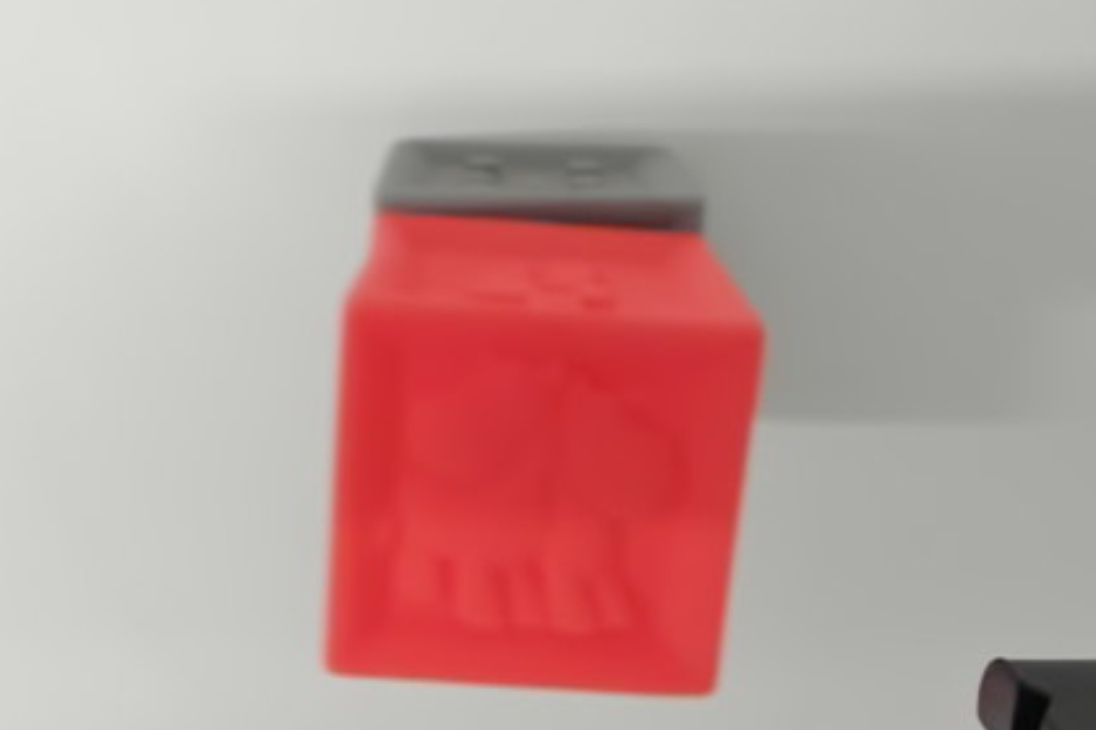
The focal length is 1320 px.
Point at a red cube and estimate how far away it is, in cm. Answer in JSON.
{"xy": [551, 376], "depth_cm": 16.9}
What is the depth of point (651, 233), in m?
0.21
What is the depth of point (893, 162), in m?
0.26
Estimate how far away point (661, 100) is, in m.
0.26
